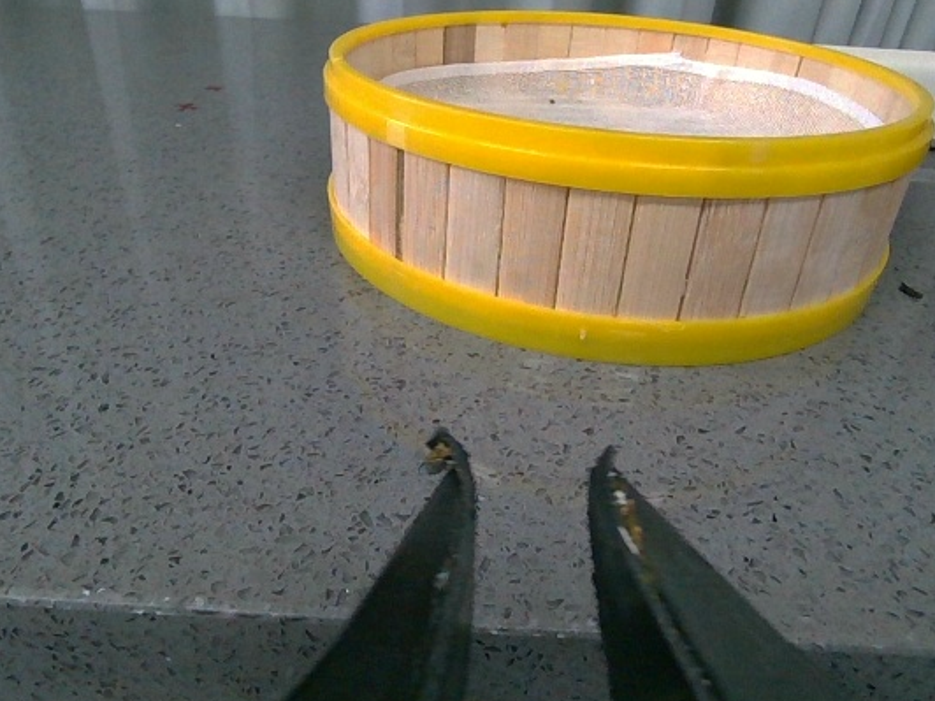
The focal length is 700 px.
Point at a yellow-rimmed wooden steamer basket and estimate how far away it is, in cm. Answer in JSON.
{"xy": [575, 241], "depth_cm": 19.5}
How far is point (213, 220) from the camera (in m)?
0.289
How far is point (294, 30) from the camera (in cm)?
68.5
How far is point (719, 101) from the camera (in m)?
0.348
